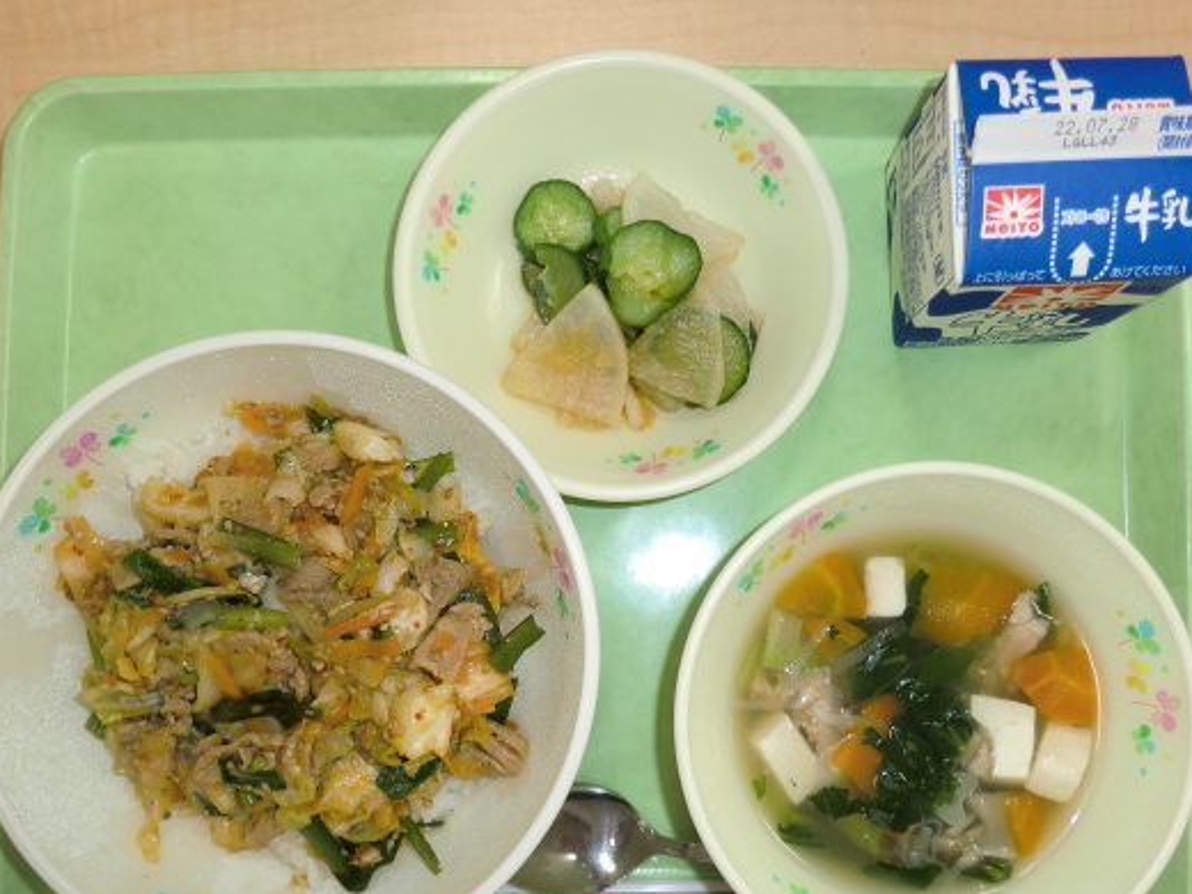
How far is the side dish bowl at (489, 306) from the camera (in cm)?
31.2
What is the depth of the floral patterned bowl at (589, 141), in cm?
31.2
